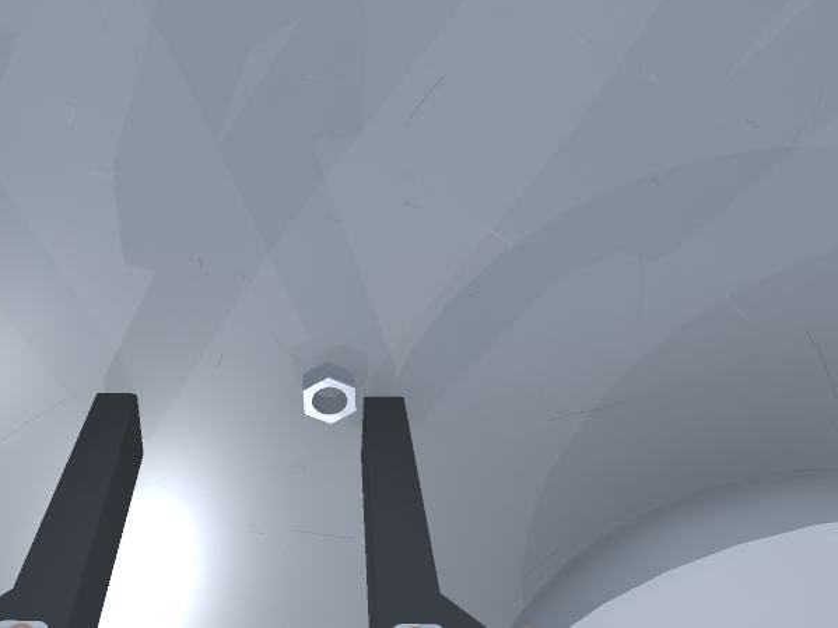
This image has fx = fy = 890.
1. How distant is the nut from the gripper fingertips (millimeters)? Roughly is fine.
approx. 16 mm
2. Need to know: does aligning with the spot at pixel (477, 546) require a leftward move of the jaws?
no
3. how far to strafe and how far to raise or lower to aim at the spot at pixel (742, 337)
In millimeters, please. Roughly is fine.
right 93 mm and up 16 mm
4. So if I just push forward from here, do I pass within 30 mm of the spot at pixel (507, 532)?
no
